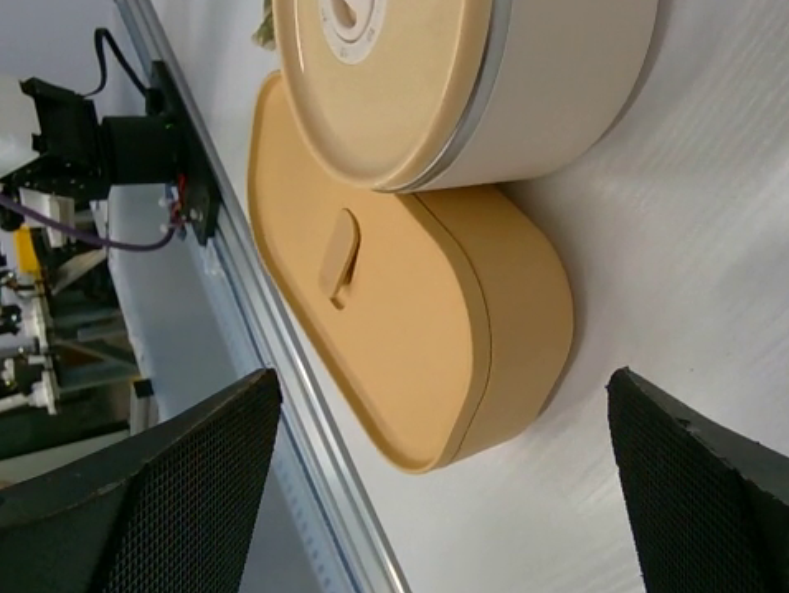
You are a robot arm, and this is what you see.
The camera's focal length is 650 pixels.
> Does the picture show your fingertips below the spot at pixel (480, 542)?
No
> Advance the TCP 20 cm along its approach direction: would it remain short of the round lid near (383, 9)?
No
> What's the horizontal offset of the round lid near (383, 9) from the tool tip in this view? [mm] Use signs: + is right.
-16
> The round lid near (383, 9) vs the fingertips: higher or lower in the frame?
Higher
